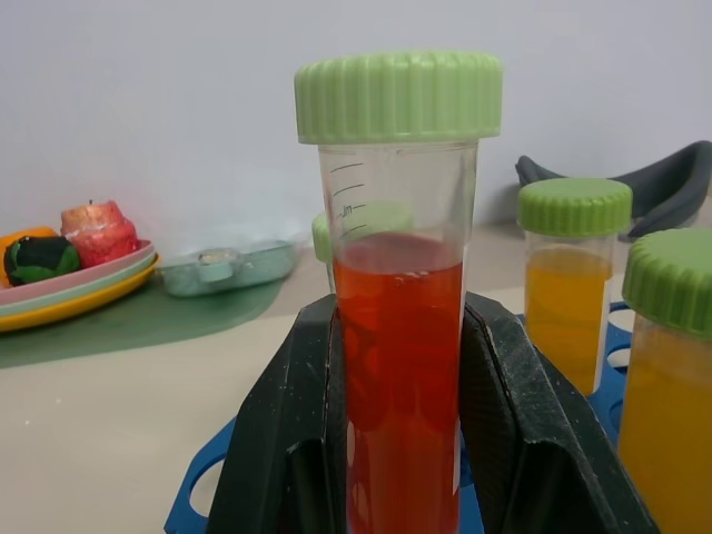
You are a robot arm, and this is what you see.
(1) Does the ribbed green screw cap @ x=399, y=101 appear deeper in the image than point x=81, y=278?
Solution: No
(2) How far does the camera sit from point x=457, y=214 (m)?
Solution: ~0.074 m
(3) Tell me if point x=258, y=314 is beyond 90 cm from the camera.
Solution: No
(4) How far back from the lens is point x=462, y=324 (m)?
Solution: ~0.083 m
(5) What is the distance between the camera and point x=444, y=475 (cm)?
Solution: ~9.0 cm
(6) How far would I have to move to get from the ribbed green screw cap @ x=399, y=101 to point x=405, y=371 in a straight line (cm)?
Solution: ~4.5 cm
